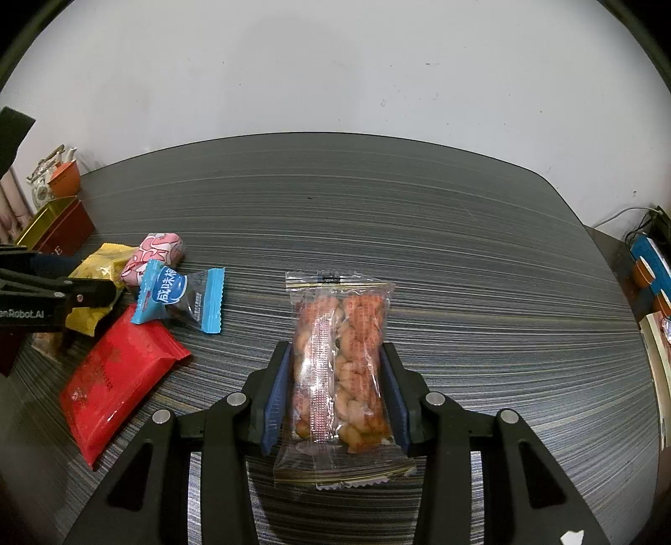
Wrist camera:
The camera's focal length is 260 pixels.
Give me the depth of the point at (130, 224).
213 mm

Pick the farther one: the point at (265, 326) or the point at (290, 161).
the point at (290, 161)

The point at (205, 241) and the point at (167, 105): which is further from the camera?
the point at (167, 105)

does the camera sit more than 100 mm from the point at (440, 112)
yes

